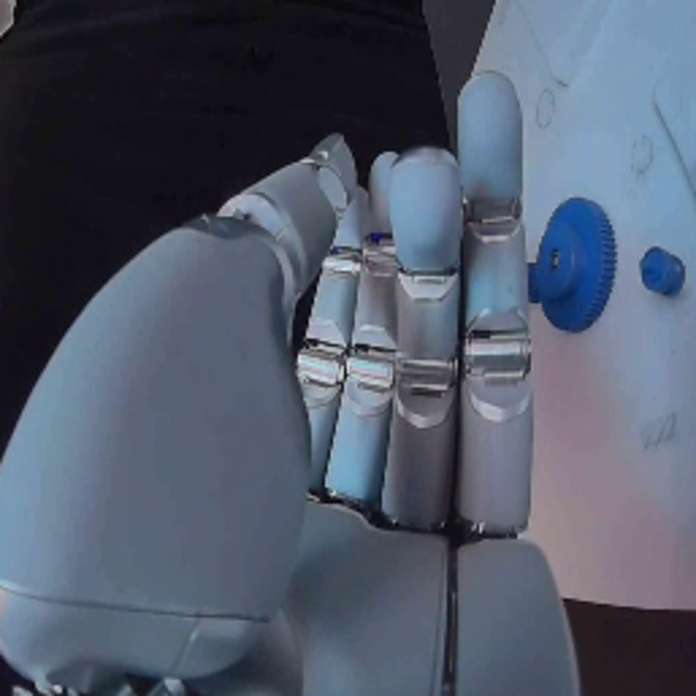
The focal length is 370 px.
> the depth at the blue gear at (x=572, y=258)? No need to be exact.
~0.19m.
> Camera distance of the point at (x=234, y=12)? No need to be exact.
~0.82m.
> For this image, determine the depth of the point at (x=323, y=25). No need to be exact.
~0.83m.
> Give the range difference of the point at (x=188, y=52) relative to the point at (x=147, y=220). No need to be exact.
~0.12m.
> depth of the point at (x=372, y=77)
No need to be exact.
~0.80m.
